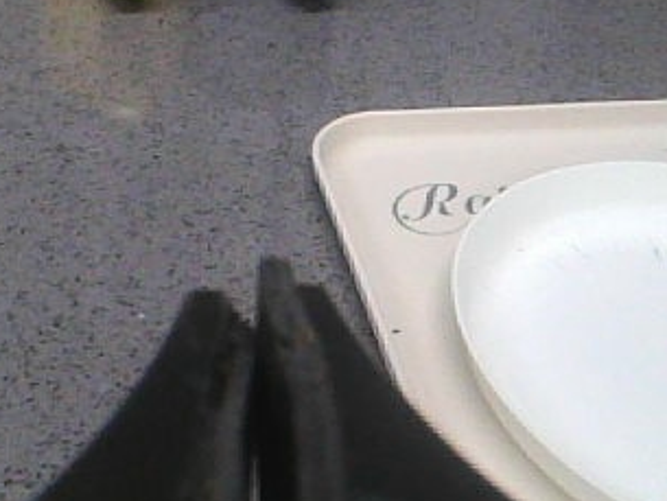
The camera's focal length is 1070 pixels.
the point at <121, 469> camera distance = 3.2 inches
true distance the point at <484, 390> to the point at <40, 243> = 6.4 inches
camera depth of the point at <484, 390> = 13.5 inches
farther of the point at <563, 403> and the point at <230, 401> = the point at <563, 403>
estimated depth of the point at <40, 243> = 15.1 inches
